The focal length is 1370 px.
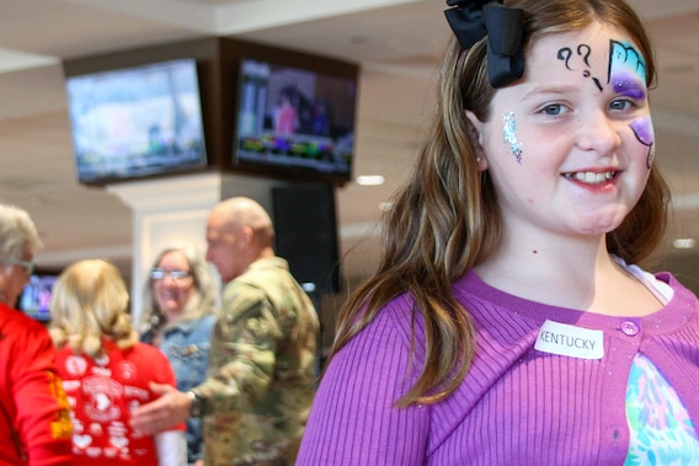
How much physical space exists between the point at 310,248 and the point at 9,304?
4.25m

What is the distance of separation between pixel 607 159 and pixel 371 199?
1316cm

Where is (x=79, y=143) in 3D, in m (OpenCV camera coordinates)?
(-1.61, -0.54, 8.15)

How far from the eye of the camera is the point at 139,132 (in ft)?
26.0

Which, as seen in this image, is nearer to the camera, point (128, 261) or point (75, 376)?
point (75, 376)

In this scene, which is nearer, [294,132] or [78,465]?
[78,465]

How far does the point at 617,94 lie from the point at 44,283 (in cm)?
1990

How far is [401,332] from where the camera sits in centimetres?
131

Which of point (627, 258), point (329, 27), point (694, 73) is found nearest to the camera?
point (627, 258)

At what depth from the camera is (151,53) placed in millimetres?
7719

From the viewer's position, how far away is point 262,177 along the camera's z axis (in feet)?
26.3

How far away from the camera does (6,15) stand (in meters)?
6.92

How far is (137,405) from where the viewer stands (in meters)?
4.89

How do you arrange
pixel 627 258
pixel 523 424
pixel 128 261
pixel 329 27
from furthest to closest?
pixel 128 261 → pixel 329 27 → pixel 627 258 → pixel 523 424

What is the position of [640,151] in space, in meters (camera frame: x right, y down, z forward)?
(0.29, -0.08, 1.39)

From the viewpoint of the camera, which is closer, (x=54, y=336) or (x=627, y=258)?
(x=627, y=258)

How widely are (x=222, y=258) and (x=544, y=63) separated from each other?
390 cm

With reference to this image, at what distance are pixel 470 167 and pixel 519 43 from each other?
135 millimetres

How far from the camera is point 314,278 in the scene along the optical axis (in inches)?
316

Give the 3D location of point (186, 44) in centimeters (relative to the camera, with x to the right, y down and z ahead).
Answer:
(-90, -104, 761)

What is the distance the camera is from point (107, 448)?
4812mm

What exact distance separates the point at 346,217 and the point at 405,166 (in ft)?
46.8

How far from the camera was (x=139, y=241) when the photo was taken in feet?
27.0
